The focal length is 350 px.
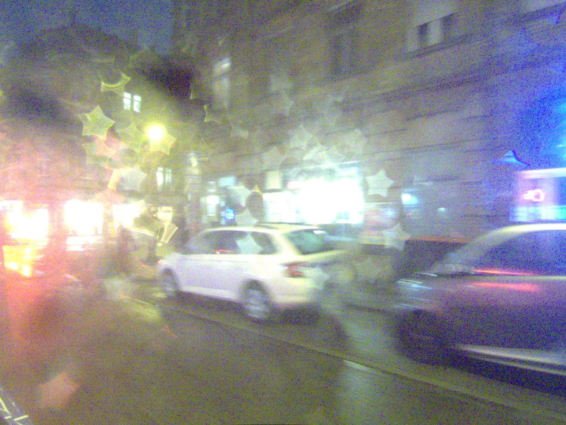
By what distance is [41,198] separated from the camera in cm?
2953

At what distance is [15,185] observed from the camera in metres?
31.9

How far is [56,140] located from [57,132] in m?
0.68

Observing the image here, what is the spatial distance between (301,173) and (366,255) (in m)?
7.74

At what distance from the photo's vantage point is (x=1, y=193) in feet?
114

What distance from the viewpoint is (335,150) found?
997 centimetres

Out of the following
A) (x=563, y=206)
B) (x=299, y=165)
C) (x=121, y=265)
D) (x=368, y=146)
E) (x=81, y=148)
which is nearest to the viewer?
(x=563, y=206)

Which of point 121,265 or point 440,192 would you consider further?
point 121,265

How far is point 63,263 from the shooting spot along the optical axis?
1246cm

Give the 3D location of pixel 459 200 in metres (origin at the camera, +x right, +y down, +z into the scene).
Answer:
(3.89, -0.25, 7.92)

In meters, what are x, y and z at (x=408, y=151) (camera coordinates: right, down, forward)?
(3.03, -1.42, 8.63)

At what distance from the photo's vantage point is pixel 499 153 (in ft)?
24.0

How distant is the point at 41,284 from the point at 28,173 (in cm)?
2670

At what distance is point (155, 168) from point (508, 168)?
31.1 m

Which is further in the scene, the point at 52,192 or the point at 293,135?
the point at 52,192

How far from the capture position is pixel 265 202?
11.6 metres

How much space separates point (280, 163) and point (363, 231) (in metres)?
3.62

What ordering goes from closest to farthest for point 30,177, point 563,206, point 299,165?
1. point 563,206
2. point 299,165
3. point 30,177

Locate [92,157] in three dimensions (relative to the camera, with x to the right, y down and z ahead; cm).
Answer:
(-1757, -494, 3201)

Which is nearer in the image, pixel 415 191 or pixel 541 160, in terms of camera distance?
pixel 541 160

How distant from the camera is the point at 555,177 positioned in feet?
22.9

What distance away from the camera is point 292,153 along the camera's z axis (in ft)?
36.1

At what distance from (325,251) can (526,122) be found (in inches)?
207
